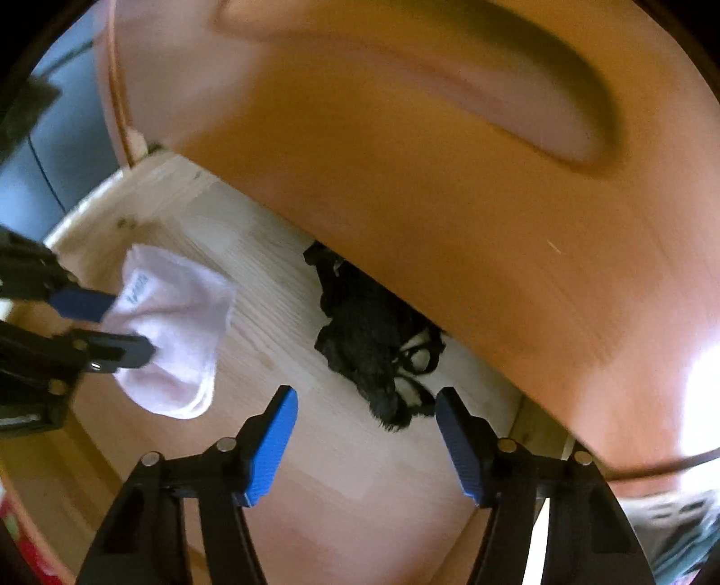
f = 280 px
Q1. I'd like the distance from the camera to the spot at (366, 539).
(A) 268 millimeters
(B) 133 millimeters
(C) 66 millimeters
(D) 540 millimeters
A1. (B) 133 millimeters

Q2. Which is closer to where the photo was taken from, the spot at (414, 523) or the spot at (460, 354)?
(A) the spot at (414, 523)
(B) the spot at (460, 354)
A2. (A) the spot at (414, 523)

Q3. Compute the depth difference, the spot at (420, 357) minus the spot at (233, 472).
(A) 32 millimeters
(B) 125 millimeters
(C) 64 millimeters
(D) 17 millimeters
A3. (B) 125 millimeters

